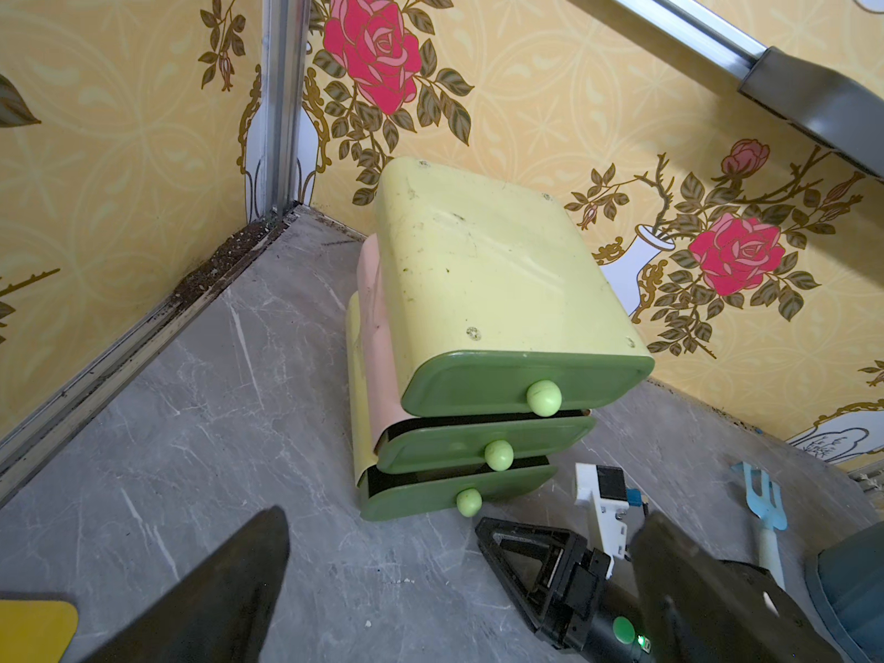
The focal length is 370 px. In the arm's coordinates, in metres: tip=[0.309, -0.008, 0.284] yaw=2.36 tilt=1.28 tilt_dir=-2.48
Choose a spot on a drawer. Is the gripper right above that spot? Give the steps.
Drawer: at (394, 495)
Where the gripper would land: (313, 656)
Error right in the picture ≈ 0.034 m
Error up in the picture ≈ 0.093 m
Picture right, in the arm's axes = (cos(yaw), sin(yaw)) = (cos(2.36), sin(2.36)) = (-0.710, 0.704)
Picture up, in the arm's axes = (-sin(yaw), cos(yaw)) = (-0.704, -0.710)
Move = error right × picture right + error up × picture up = 0.034 × (-0.710, 0.704) + 0.093 × (-0.704, -0.710) = (-0.090, -0.042) m
Target = tip + move = (0.309, -0.008) + (-0.090, -0.042) = (0.219, -0.050) m
Distance to move = √((-0.090)² + (-0.042)²) = 0.099 m
Lined up (within 0.02 m)? 0.099 ≥ 0.02, so no
